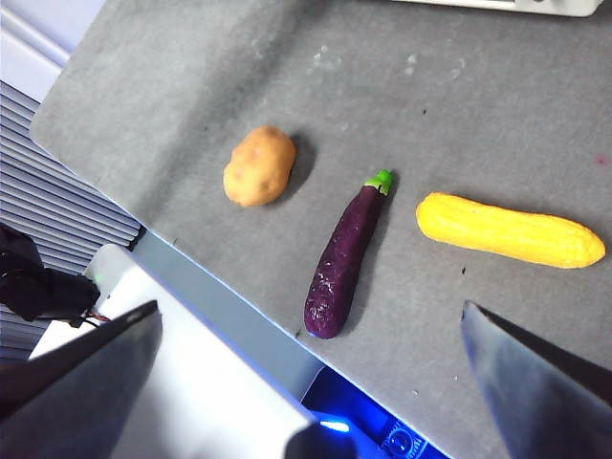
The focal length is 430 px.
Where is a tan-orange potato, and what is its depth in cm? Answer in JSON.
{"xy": [255, 176], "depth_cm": 44.7}
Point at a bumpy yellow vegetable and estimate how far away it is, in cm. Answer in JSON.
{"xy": [536, 238], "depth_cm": 30.5}
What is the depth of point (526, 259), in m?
0.321
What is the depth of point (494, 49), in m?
0.409
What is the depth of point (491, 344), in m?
0.114
